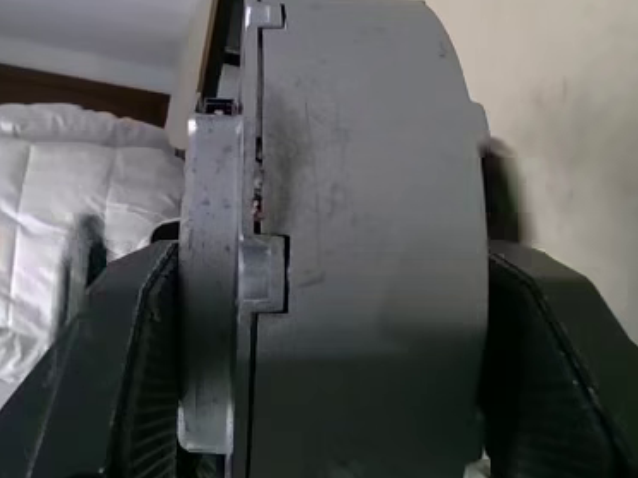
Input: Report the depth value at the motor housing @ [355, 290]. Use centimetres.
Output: About 8.0 centimetres.
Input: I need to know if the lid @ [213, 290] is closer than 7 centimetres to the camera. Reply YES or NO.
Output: NO
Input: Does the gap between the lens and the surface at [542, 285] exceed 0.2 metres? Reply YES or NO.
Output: NO
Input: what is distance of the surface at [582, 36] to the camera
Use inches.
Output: Somewhere near 9.8 inches.
